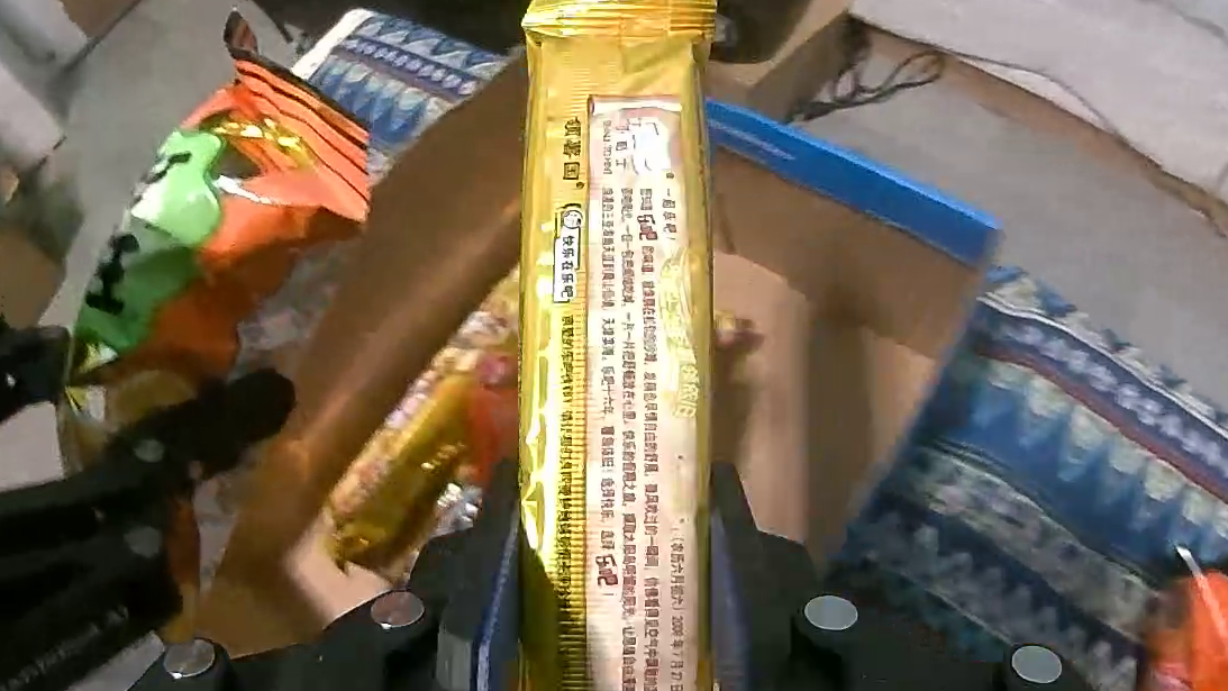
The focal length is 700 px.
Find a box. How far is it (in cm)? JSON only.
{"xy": [420, 280], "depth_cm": 32.3}
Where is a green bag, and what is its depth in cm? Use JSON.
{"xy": [162, 246], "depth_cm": 12.3}
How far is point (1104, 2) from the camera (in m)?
0.57
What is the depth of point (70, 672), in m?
0.08
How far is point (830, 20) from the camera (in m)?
0.79
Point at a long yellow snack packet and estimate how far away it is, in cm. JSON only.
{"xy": [617, 482], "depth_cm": 10.3}
